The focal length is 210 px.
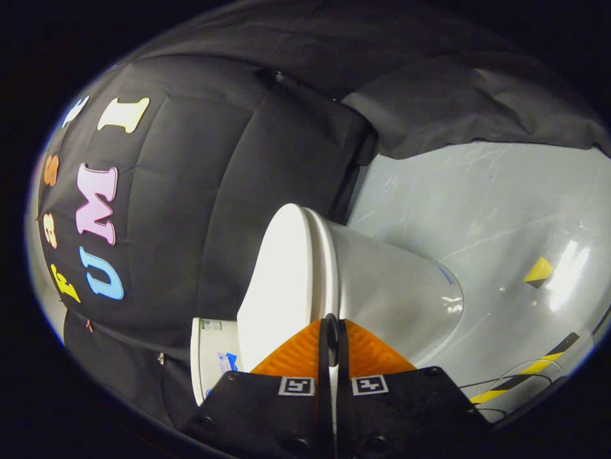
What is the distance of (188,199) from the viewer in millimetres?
749

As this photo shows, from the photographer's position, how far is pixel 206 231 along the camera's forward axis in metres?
0.83

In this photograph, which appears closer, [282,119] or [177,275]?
[282,119]

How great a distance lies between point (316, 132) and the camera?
798 mm

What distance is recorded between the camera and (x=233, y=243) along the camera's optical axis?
88.3 centimetres

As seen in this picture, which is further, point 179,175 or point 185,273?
point 185,273

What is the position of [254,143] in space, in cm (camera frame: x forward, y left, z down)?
(72.5, 21.0, -38.6)

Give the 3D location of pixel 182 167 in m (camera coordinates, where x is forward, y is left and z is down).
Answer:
(0.684, 0.511, -0.282)

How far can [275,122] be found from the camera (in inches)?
28.07

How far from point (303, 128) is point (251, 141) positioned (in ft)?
0.75

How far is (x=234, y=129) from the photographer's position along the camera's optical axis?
0.71 m

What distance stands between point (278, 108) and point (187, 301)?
1150 millimetres

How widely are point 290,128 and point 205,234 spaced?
62.5cm

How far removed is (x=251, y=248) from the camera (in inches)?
36.22

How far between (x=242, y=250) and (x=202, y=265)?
0.23 metres

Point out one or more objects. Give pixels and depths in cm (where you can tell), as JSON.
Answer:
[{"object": "striped tape strip", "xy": [525, 376]}, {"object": "small yellow-black marker", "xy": [538, 271]}, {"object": "glossy grey floor", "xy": [493, 210]}, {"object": "white tank", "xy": [212, 363]}, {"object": "bowl", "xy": [398, 293]}, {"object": "black cloth wall", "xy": [207, 191], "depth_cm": 77.1}]

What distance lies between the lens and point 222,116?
661 millimetres

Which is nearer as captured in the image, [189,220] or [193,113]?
[193,113]
